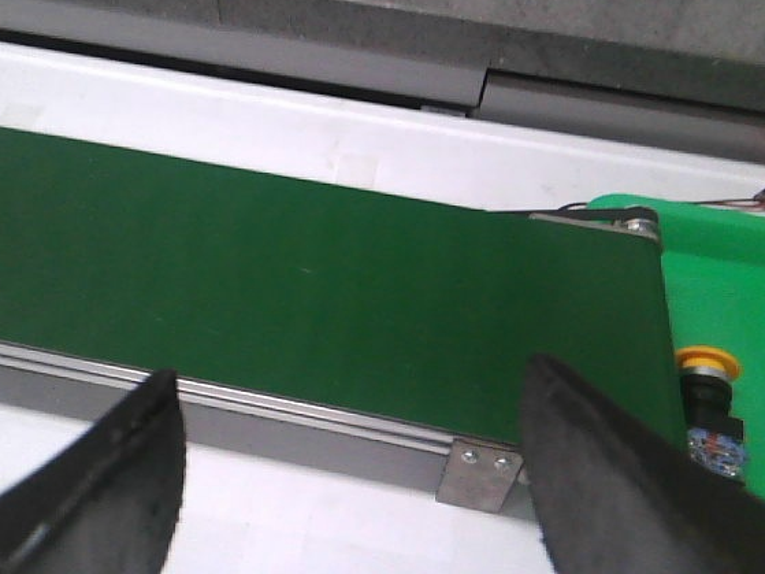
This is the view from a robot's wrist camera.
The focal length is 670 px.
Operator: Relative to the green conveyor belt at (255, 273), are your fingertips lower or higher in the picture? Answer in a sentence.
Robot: The fingertips are lower in the picture.
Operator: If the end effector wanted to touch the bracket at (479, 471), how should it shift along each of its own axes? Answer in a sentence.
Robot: The hand-frame displacement from the fingertips to the bracket at (479, 471) is 61 mm to the right, 157 mm down and 172 mm forward.
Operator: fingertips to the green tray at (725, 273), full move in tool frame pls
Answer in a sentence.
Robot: Measured from the fingertips in gripper coordinates, the green tray at (725, 273) lies 262 mm to the right, 126 mm down and 341 mm forward.
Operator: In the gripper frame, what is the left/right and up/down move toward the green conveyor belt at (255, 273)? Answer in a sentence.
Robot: Move the gripper 56 mm to the left and 84 mm down.
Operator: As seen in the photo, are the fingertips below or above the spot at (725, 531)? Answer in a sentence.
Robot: In the photo, the fingertips are above the spot at (725, 531).
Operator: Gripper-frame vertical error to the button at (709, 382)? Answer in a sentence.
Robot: The gripper's vertical error to the button at (709, 382), expressed in its own frame, is 145 mm down.
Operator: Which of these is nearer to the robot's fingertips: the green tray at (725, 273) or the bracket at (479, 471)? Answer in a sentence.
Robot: Pretty sure it's the bracket.
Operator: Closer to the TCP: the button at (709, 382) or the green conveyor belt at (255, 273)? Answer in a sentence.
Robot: The green conveyor belt, it's closer.
